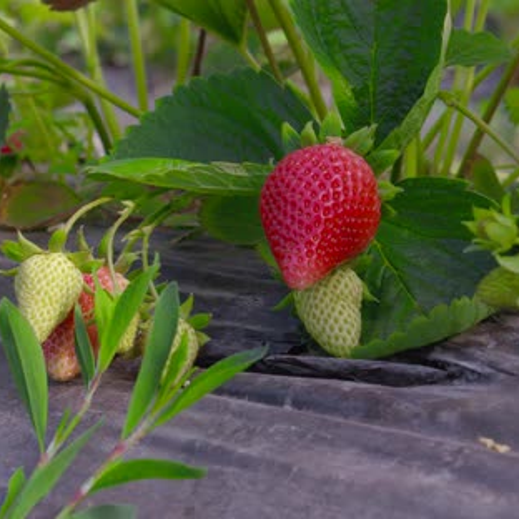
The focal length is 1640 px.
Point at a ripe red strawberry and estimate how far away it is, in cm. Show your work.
Position in the image: (318, 212)
Edge pixels: (291, 288), (341, 145)
Span in the image = √((341 - 291)² + (288 - 145)²) = 151 px
Real span ≈ 4.0 cm
Depth = focal length × real span / span in the image = 1640 × 4.0 / 151 = 43.4 cm
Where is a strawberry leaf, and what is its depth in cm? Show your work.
Position in the image: (218, 120)
Edge pixels: (118, 142), (305, 105)
Span in the image = √((305 - 118)² + (142 - 105)²) = 191 px
Real span ≈ 5.7 cm
Depth = focal length × real span / span in the image = 1640 × 5.7 / 191 = 48.9 cm
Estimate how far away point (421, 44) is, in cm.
46.0
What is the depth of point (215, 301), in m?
0.513
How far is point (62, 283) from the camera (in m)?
0.449
